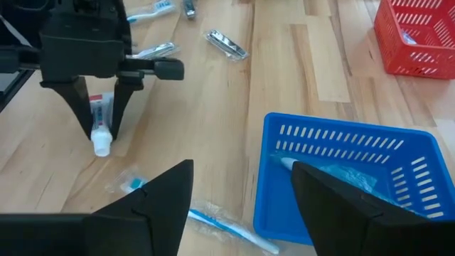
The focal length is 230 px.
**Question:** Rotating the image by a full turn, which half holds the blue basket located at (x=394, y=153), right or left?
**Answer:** right

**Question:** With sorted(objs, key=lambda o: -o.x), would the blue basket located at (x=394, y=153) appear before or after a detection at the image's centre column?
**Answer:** before

